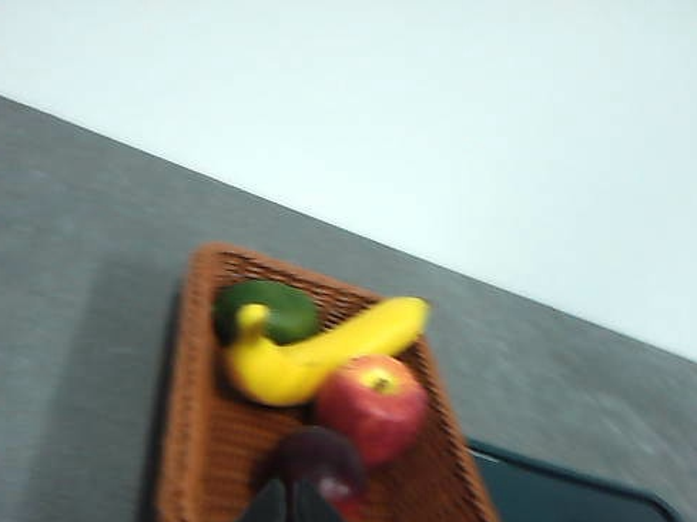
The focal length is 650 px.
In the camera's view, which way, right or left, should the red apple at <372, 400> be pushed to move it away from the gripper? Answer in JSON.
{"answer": "right"}
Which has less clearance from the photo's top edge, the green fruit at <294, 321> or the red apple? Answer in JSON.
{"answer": "the green fruit"}
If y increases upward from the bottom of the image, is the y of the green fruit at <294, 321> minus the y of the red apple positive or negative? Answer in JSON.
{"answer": "positive"}
